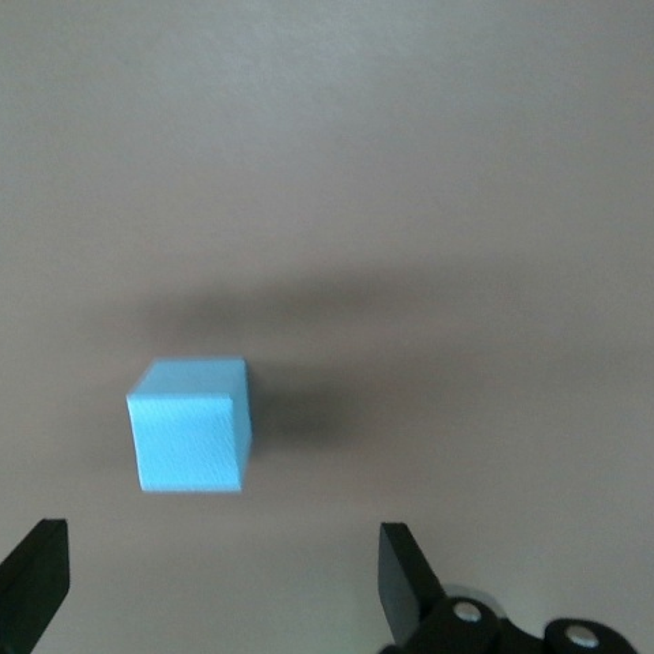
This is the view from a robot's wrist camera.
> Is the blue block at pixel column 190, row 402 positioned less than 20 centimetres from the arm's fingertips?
yep
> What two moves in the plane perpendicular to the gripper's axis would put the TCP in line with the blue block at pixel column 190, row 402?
2.3 centimetres left, 2.1 centimetres up
